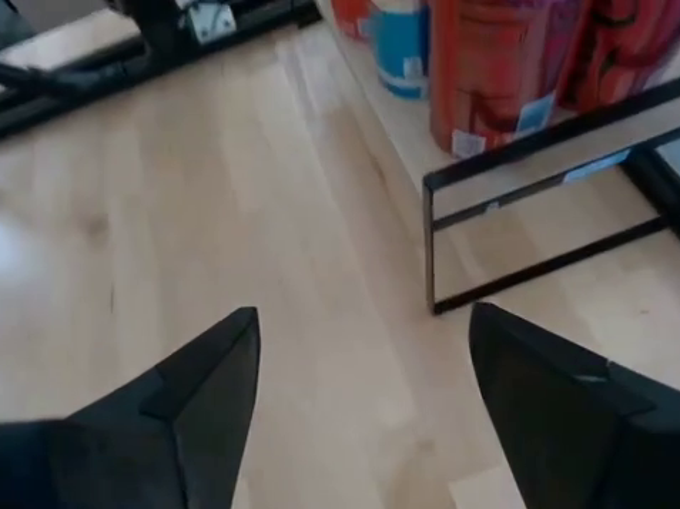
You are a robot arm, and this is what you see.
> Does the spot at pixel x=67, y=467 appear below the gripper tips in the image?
yes
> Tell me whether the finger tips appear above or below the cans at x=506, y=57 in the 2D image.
below
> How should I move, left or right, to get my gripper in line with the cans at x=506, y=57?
right
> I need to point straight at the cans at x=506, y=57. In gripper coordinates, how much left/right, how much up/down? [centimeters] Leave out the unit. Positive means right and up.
[6.8, 6.5]
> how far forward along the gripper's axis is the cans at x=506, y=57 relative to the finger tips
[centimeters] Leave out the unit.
11.3
